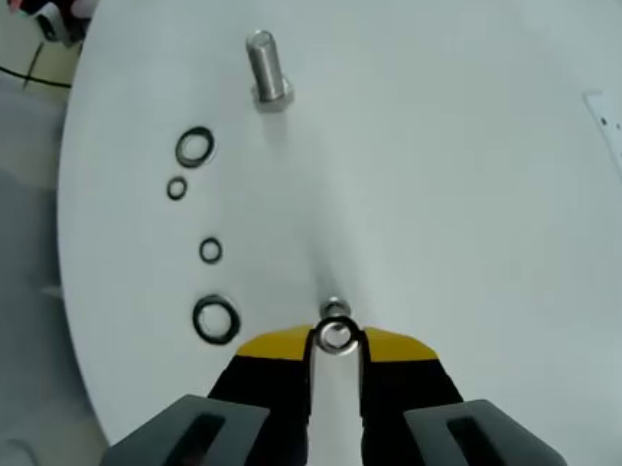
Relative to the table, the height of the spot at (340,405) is 0.0 cm.
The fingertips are 6.2 cm off the table.
